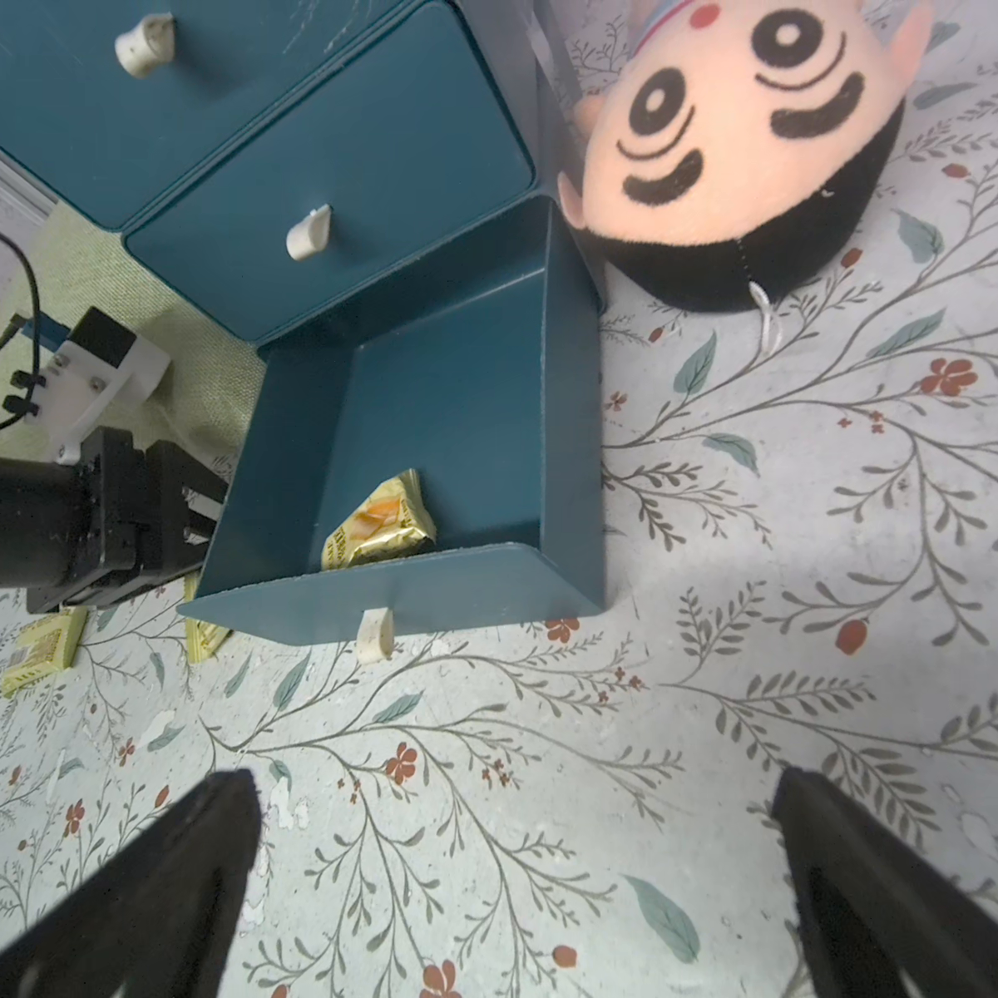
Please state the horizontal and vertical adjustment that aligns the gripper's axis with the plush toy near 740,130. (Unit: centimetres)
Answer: right 7.5 and up 10.5
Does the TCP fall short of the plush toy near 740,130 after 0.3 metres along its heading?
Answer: no
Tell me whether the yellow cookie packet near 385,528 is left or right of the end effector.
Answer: left
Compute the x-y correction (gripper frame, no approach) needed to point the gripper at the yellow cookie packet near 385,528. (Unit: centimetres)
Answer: left 6.4 and down 4.8
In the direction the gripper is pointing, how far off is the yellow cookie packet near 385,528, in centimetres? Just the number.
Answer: 17.0
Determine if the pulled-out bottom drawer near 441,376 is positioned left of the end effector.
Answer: yes
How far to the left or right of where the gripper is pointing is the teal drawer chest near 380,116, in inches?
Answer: left 2.1
